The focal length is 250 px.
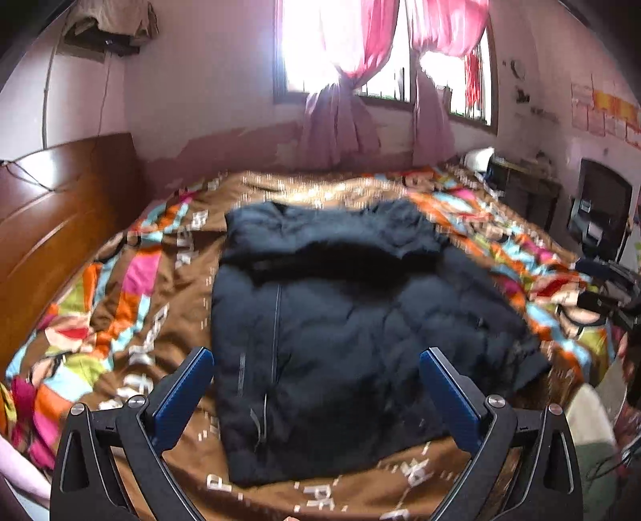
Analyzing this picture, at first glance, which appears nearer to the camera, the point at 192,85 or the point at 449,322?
the point at 449,322

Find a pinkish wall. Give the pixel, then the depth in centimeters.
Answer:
(208, 88), 97.8 centimeters

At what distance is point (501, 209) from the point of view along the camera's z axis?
3.392 ft

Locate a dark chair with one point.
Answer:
(601,216)

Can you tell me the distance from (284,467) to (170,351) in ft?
0.81

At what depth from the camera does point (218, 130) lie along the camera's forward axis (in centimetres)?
113.9

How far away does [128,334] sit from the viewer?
0.40 meters

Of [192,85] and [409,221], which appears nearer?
[409,221]

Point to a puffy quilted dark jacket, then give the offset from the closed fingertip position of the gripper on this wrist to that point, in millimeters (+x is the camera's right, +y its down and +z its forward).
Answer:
(353,332), offset (48, 36, 184)

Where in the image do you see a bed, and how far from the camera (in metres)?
(132,328), 0.423 metres

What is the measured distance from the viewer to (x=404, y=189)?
82.7 centimetres

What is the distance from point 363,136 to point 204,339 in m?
1.38

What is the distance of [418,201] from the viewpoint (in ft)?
2.48

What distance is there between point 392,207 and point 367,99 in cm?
102.9

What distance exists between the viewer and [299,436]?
22.7 cm

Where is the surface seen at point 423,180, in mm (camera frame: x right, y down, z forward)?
(622, -570, 1261)

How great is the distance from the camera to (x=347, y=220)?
1.652 ft

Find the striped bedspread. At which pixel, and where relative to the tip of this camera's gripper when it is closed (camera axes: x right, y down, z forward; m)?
(132, 304), offset (-0.436, 0.026, 0.337)

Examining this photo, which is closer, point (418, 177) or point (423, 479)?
point (423, 479)

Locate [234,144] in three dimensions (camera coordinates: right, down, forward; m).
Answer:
(-0.467, -0.766, 1.207)

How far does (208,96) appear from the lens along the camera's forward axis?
1.01m

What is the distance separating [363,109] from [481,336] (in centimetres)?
140.3
